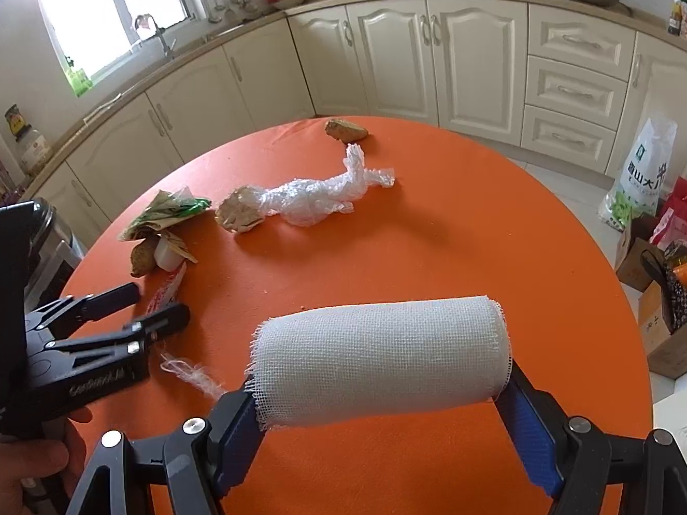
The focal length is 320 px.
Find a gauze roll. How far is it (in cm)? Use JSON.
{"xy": [381, 358], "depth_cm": 9.0}
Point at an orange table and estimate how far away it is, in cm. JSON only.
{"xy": [443, 503], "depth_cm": 11.2}
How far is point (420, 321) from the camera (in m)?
0.10
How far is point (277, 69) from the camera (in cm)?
142.0
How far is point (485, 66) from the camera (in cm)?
105.9
